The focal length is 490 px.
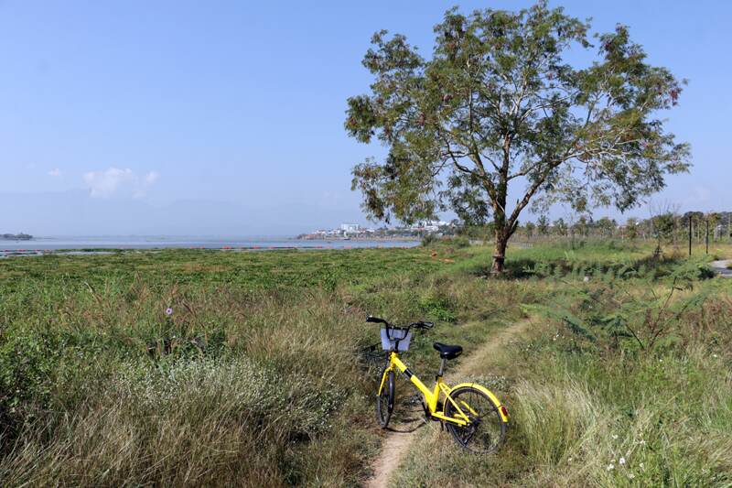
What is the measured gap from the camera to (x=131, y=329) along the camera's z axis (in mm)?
6512

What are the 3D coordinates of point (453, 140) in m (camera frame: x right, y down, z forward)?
(3.40, -4.03, 19.14)

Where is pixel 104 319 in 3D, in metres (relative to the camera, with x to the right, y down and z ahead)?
(-3.64, 1.06, 6.86)

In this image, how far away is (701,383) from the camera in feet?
16.8

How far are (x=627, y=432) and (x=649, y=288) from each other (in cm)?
496

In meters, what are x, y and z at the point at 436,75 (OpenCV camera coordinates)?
(2.60, -6.17, 18.02)

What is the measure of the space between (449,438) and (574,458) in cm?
125

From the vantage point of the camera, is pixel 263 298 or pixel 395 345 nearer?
pixel 395 345

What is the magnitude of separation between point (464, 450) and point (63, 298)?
762cm

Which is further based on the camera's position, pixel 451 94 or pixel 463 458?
pixel 451 94

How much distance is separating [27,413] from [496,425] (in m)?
4.01

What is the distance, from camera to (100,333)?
6.38 meters

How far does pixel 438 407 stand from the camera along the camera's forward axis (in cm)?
498

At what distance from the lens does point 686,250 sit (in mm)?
30047

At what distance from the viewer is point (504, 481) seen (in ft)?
13.5

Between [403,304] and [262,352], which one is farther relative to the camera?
[403,304]

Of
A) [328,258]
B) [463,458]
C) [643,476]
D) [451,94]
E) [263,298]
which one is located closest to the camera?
[643,476]

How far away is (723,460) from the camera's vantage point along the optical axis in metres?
3.49

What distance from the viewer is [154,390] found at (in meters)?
4.66

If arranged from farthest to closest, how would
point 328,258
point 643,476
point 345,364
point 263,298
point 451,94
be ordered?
1. point 328,258
2. point 451,94
3. point 263,298
4. point 345,364
5. point 643,476

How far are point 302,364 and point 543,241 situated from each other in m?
40.9

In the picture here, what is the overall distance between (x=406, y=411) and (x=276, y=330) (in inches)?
84.2

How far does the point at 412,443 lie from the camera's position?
5188 mm
